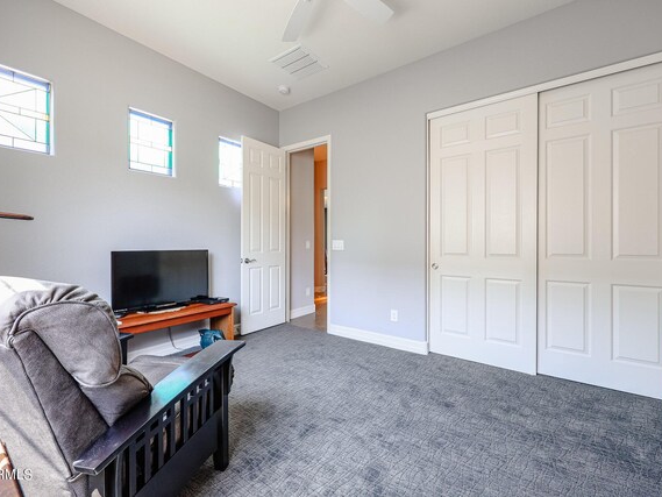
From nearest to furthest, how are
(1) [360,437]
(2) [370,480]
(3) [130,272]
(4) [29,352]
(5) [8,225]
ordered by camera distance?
(4) [29,352], (2) [370,480], (1) [360,437], (5) [8,225], (3) [130,272]

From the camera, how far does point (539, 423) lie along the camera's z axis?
6.27ft

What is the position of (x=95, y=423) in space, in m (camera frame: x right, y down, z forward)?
(-0.65, 0.48, 0.82)

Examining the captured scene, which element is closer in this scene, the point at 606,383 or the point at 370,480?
the point at 370,480

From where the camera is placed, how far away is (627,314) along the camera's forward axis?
90.3 inches

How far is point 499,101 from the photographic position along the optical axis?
275 centimetres

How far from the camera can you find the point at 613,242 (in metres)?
2.34

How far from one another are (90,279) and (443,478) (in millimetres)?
2912

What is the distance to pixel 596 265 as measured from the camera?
2397 millimetres

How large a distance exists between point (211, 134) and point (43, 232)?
1.86 m

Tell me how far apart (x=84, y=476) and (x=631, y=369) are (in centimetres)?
321

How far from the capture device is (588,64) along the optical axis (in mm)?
2380

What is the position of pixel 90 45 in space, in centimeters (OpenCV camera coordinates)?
(-204, -172, 251)

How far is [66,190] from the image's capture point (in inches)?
94.6

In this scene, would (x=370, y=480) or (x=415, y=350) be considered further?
(x=415, y=350)

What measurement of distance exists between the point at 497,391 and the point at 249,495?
187 centimetres

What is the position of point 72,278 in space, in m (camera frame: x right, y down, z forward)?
(-2.12, 0.25, 2.42)

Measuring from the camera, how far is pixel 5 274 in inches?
83.5

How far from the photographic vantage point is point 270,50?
293 centimetres

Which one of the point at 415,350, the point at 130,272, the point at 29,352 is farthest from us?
the point at 415,350

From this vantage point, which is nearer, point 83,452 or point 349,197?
point 83,452

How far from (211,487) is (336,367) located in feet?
4.88

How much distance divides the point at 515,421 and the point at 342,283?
7.06ft
